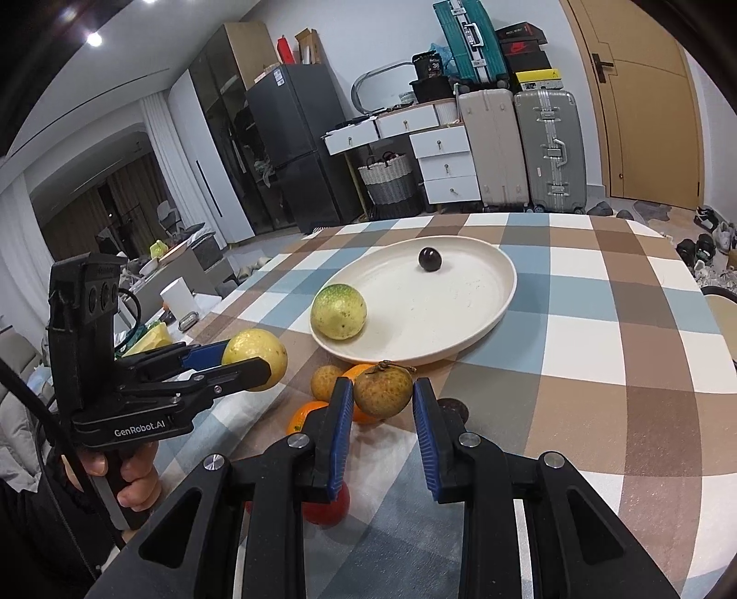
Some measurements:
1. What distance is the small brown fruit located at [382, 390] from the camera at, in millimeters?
124 millimeters
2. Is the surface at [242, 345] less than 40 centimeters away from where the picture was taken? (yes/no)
Yes
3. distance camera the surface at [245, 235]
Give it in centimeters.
303.7 centimeters
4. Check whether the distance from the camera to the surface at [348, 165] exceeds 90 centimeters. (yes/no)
Yes
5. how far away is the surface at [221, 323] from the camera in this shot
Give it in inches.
16.1 inches
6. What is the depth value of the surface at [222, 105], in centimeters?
189.1 centimeters
